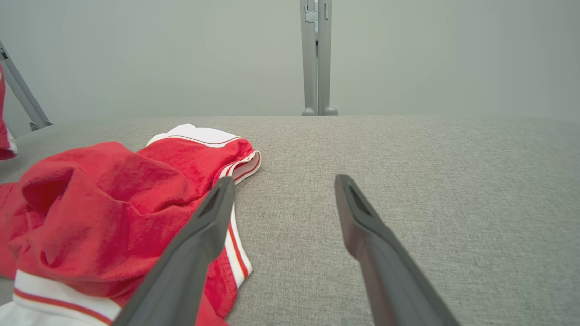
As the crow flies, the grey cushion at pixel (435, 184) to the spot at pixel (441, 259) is 87 mm.
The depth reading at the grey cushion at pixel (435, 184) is 256 mm.
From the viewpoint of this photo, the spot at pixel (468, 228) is 213 mm away.
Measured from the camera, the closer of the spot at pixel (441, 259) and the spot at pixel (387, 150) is the spot at pixel (441, 259).
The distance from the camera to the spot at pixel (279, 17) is 627 mm.
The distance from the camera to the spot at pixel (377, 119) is 395 mm.
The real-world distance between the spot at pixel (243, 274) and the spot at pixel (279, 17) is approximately 629 mm.
